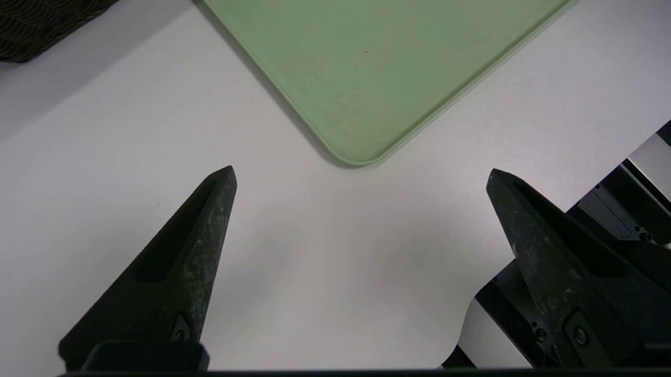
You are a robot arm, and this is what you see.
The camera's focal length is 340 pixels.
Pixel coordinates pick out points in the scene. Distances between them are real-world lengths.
[INFO] point-to-point distance the spot at pixel (417, 276)–the spot at pixel (516, 57): 0.227m
[INFO] the spot at pixel (96, 333)-the spot at pixel (517, 128) closer to camera: the spot at pixel (96, 333)
[INFO] camera depth of the spot at pixel (437, 340): 0.286m
[INFO] depth to the spot at pixel (516, 57): 0.319m
[INFO] lens-to-spot at pixel (309, 120) distance: 0.304m
